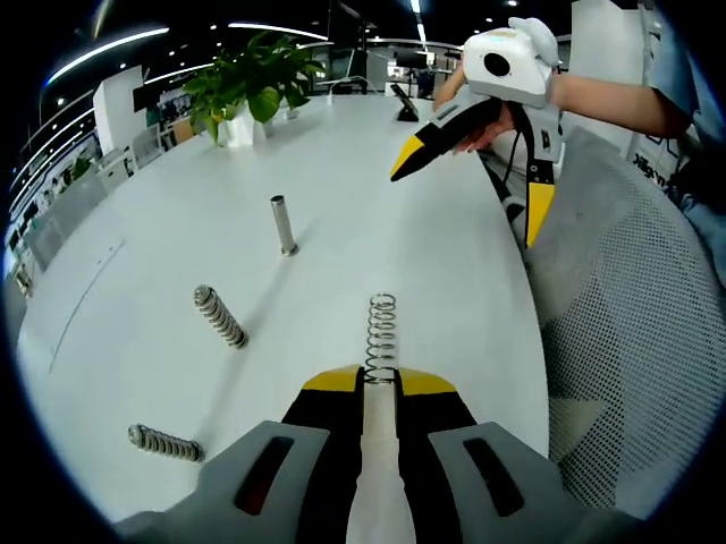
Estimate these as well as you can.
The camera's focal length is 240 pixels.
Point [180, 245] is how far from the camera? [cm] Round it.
23

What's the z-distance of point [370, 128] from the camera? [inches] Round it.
23

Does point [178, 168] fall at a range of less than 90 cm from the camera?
Yes.

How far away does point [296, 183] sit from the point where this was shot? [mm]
327

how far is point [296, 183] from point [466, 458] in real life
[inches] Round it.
14

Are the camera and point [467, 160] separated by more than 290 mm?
Yes.

